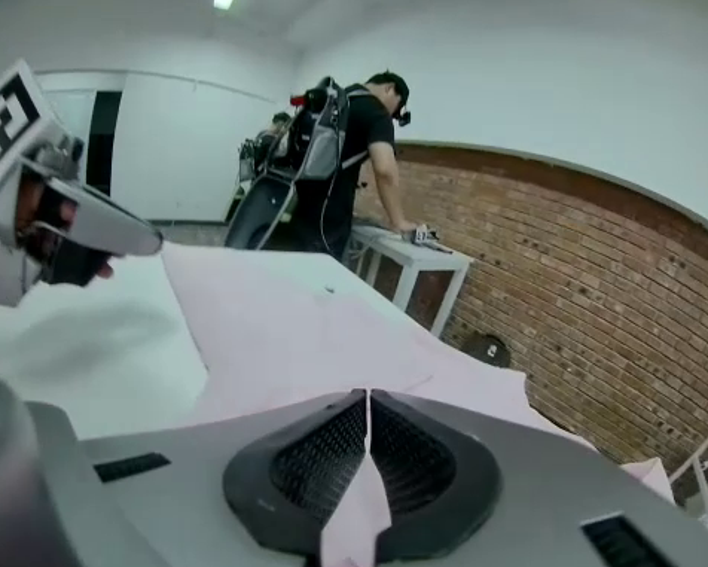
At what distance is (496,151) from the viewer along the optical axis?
103.7 centimetres

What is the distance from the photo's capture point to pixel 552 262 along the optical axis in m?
0.940

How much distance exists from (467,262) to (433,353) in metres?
1.092

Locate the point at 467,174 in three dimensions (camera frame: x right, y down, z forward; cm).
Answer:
(73.5, -71.4, 126.4)

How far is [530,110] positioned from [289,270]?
4.742 ft

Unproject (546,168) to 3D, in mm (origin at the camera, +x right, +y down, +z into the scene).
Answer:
(1052, -640, 898)

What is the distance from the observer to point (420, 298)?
1.627 m

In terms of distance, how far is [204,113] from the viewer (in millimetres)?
2471

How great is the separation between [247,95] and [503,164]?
143.92 inches

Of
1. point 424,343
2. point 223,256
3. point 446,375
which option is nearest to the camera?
point 446,375

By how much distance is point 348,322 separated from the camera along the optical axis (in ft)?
1.027

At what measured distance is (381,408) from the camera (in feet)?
0.309

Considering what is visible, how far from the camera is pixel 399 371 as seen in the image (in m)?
0.241

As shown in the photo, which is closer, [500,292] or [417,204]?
[500,292]

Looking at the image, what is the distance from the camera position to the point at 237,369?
0.181 meters

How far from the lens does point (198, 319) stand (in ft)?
0.757

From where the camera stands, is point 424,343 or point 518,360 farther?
point 518,360

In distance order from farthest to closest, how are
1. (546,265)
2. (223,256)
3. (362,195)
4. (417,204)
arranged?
1. (362,195)
2. (417,204)
3. (546,265)
4. (223,256)

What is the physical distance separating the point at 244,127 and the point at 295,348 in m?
3.971

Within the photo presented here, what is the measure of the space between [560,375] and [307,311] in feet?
4.695

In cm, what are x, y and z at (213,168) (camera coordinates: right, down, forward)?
(-216.6, -173.3, 291.9)

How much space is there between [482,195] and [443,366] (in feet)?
4.398

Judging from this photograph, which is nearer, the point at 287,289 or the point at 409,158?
the point at 287,289
